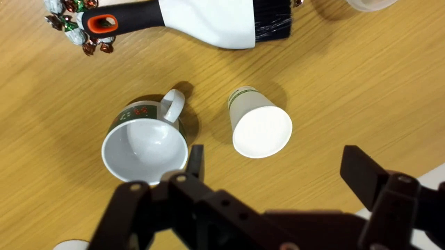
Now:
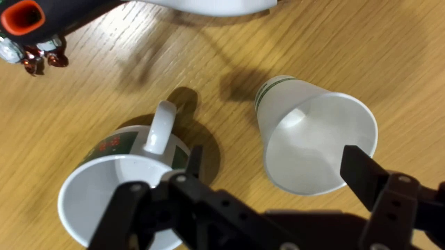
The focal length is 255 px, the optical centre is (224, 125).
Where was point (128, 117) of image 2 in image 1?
[143, 93]
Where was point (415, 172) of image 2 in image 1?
[315, 158]
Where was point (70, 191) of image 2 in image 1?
[111, 136]
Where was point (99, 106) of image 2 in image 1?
[125, 82]
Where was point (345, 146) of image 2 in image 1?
on the gripper
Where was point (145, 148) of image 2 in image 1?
[165, 117]
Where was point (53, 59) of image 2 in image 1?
[104, 47]
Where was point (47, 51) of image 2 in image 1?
[104, 42]
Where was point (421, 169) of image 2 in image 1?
[318, 157]
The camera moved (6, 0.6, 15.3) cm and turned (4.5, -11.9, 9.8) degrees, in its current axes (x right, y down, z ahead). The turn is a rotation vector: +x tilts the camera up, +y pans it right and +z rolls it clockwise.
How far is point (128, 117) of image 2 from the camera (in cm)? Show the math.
Match in image 1: (143, 93)
Lens distortion: small
Without the rotation = (143, 93) rotated by (-4.5, 11.9, -9.8) degrees = (196, 123)
Parallax in x = 196 - 128 = 68 px
Pixels from centre = 196 - 224 = -28 px
Depth = (focal length * move right - pixels from centre * move ahead) / parallax = (255 * 6 - (-28) * 15.3) / 68 = (1530 - (-428.4)) / 68 = 1958.4 / 68 = 28.8 cm
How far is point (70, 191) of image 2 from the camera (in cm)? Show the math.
Match in image 1: (111, 136)
Lens distortion: small
Without the rotation = (111, 136) rotated by (-4.5, 11.9, -9.8) degrees = (174, 168)
Parallax in x = 174 - 70 = 104 px
Pixels from centre = 174 - 224 = -50 px
Depth = (focal length * move right - pixels from centre * move ahead) / parallax = (255 * 6 - (-50) * 15.3) / 104 = (1530 - (-765)) / 104 = 2295 / 104 = 22.1 cm
